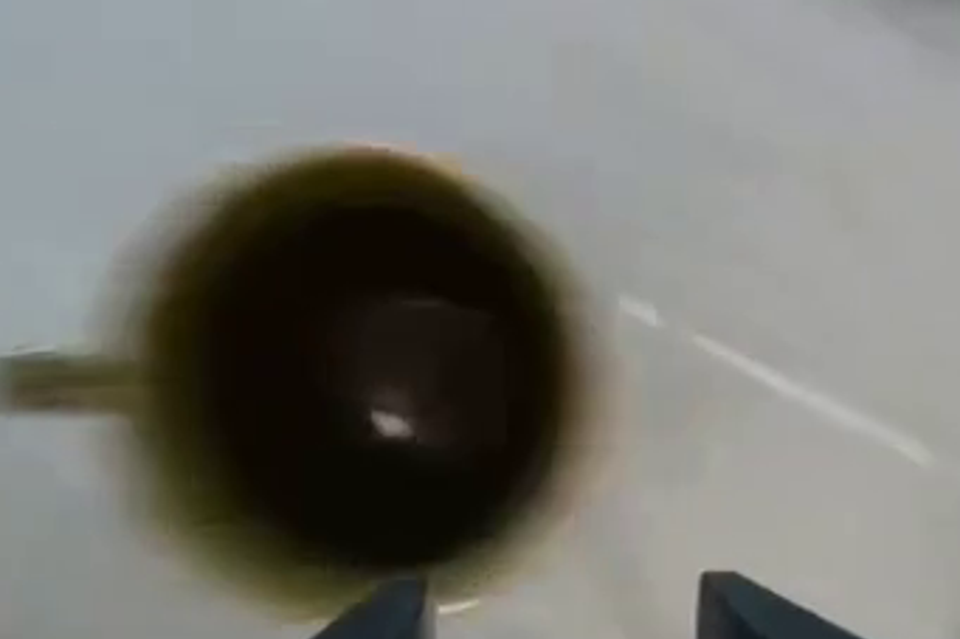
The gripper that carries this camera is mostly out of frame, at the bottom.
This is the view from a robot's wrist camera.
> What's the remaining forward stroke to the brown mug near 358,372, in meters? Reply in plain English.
Depth-wise, along the approach, the brown mug near 358,372 lies in front of the fingers by 0.184 m.
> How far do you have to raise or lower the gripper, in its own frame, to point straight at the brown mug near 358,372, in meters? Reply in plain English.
The gripper's vertical error to the brown mug near 358,372, expressed in its own frame, is 0.020 m down.
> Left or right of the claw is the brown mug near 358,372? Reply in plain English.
To grasp the brown mug near 358,372, the jaws have to slide left.
